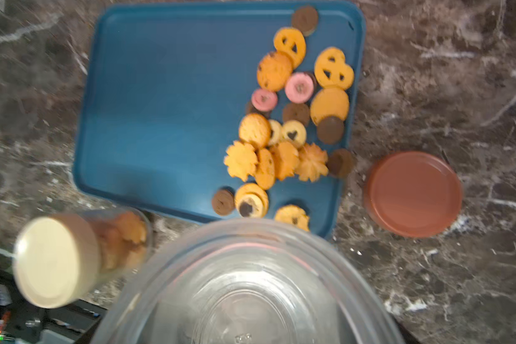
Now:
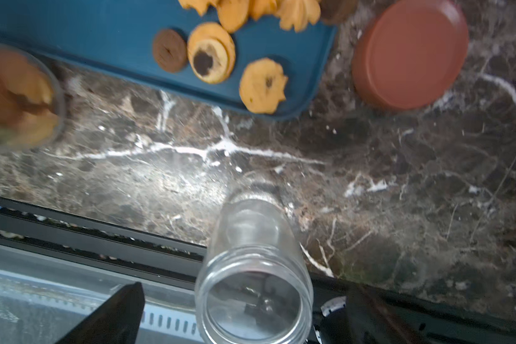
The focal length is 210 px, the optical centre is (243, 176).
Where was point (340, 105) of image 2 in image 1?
[360, 231]
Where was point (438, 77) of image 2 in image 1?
[442, 210]
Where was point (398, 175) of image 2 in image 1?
[435, 294]
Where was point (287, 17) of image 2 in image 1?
[304, 174]
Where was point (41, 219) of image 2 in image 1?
hidden
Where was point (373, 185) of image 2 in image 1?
[411, 304]
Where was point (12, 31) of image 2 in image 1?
[128, 195]
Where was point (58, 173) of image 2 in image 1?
hidden
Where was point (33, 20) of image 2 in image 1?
[141, 188]
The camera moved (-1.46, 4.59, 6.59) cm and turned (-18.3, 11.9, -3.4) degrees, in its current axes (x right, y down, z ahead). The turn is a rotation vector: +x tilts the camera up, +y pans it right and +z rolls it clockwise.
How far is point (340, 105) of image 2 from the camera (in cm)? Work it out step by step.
In image 1: (360, 231)
Lens distortion: small, but non-square pixels can throw off triangulation
Estimated depth ≈ 20.0 cm
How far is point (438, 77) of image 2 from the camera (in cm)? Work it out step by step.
In image 1: (442, 210)
Lens distortion: small, but non-square pixels can throw off triangulation
Estimated depth ≈ 17.4 cm
